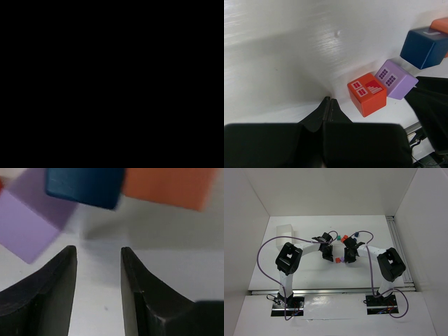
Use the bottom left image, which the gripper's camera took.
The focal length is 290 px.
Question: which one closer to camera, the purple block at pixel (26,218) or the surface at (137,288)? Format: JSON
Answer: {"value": "surface at (137,288)"}

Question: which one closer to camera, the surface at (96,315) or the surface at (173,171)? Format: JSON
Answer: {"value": "surface at (173,171)"}

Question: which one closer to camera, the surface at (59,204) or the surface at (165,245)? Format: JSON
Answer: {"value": "surface at (59,204)"}

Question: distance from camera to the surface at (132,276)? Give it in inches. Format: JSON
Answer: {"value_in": 4.0}

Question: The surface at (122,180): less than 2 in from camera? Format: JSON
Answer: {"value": false}

